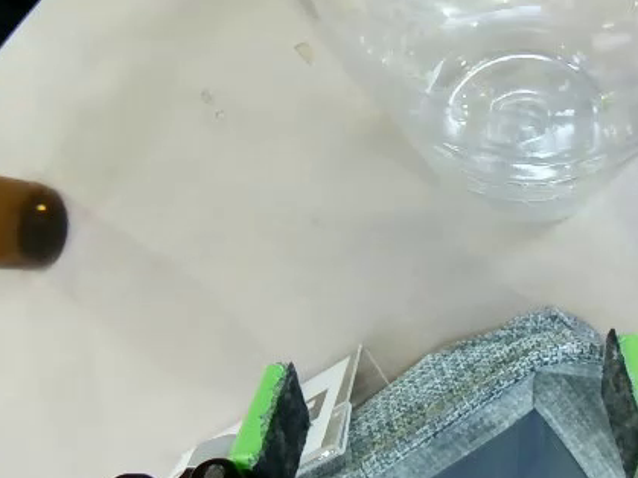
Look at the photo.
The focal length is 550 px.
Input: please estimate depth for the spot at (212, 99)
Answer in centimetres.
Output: 29 centimetres.
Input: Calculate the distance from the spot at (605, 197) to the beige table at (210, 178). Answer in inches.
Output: 8 inches.
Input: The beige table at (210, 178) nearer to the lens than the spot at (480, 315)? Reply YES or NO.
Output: NO.
